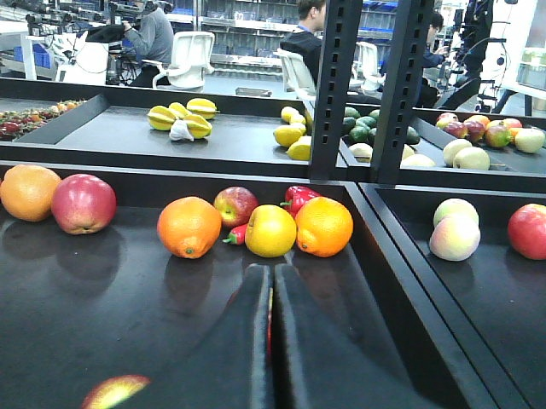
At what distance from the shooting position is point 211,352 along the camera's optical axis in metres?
0.07

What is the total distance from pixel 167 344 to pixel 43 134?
81.9 cm

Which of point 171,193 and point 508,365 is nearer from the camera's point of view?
point 508,365

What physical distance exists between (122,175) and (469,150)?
0.85m

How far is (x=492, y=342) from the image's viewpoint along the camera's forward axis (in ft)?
1.75

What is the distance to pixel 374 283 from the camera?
0.60m

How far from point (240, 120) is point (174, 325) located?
1.09m

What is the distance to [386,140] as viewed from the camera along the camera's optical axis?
0.81m

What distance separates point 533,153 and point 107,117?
143.4cm

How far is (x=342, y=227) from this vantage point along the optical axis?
2.172 feet

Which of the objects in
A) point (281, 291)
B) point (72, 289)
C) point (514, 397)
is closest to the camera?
point (281, 291)

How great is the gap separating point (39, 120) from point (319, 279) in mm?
1023

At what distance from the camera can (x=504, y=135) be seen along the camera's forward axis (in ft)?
4.64

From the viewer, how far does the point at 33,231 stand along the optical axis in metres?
0.70

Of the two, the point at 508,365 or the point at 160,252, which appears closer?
the point at 508,365

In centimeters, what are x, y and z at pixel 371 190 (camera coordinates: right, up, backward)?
(19.2, 0.2, -80.6)

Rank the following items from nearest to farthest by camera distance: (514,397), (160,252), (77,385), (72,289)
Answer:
1. (514,397)
2. (77,385)
3. (72,289)
4. (160,252)

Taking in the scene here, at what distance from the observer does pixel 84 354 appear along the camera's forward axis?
464mm

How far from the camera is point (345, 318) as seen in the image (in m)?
0.56

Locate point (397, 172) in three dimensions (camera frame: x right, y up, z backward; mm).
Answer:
(252, 38, -838)

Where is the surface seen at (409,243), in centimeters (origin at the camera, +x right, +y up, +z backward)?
(20.1, -7.5, -61.5)

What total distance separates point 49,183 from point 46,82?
3.325 feet

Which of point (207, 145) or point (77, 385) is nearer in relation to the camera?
point (77, 385)
